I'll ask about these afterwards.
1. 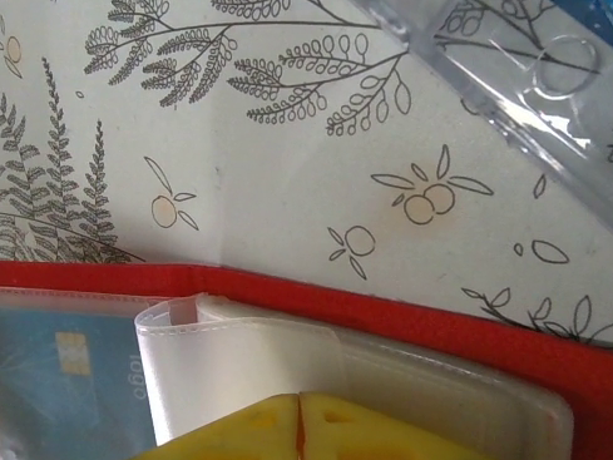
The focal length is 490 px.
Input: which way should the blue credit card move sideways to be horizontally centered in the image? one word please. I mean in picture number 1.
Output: right
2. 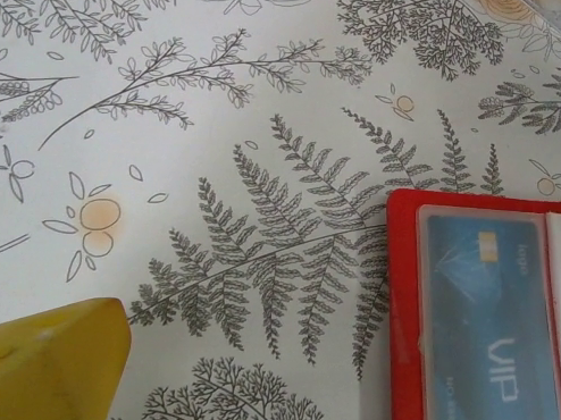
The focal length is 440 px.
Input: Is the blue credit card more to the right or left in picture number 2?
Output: right
